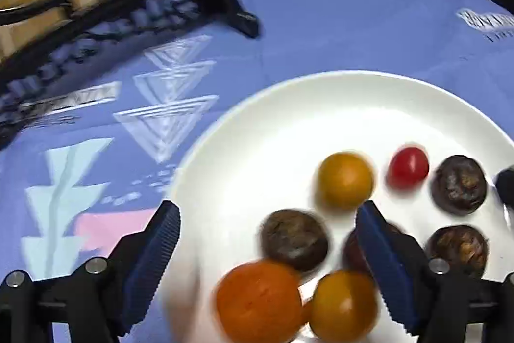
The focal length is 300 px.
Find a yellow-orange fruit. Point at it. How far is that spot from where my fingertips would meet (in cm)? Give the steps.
Where the fingertips would meet: at (266, 208), depth ≈ 13.1 cm
Yellow-orange fruit: at (345, 182), depth ≈ 16.3 cm
Forward = object depth - fingertip depth = 16.3 - 13.1 = 3.2 cm
Right of the fingertips ≈ 4.4 cm
Down from the fingertips ≈ -0.5 cm
Total distance = √(forward² + right² + down²) = √(3.2² + 4.4² + (-0.5)²) = 5.5 cm
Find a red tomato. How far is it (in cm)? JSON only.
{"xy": [407, 168], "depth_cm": 17.7}
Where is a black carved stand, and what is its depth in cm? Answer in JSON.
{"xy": [116, 26], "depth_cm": 30.4}
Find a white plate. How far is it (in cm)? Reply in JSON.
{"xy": [370, 101], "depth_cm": 23.0}
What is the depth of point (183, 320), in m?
0.124
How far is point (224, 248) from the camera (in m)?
0.173
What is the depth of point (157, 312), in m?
0.154
